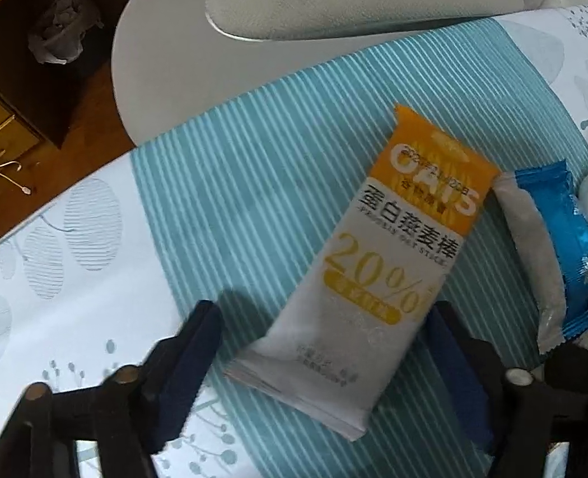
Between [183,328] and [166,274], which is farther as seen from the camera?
[166,274]

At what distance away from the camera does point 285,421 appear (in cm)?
11.9

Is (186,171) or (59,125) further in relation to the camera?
(59,125)

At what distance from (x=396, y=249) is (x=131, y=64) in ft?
1.559

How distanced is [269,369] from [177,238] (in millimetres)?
64

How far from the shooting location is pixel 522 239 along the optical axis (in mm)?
123

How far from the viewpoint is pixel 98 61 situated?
37.40 inches

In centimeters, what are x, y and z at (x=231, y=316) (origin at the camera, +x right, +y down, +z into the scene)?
(-2.4, 3.0, 12.9)

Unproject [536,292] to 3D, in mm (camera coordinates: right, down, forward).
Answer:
(102, 25, 119)

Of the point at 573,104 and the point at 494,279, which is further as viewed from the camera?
the point at 573,104

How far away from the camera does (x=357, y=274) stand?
0.369 ft

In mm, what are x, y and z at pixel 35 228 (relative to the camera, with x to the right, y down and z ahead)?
(-133, -3, 140)

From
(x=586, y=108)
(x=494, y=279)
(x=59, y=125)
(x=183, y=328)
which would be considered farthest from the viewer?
(x=59, y=125)

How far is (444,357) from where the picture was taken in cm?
9.6

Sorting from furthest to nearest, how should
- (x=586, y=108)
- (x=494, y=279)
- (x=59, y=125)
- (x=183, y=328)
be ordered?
(x=59, y=125) → (x=586, y=108) → (x=494, y=279) → (x=183, y=328)

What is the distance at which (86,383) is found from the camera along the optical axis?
0.123 meters

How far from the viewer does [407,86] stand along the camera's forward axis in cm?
15.2

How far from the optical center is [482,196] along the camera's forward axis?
0.119 meters

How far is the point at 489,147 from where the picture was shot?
0.470ft

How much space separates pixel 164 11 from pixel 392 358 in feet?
1.849

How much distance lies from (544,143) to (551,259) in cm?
7.3

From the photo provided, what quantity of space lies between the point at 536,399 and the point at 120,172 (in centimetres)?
17.5

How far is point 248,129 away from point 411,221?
0.081 metres
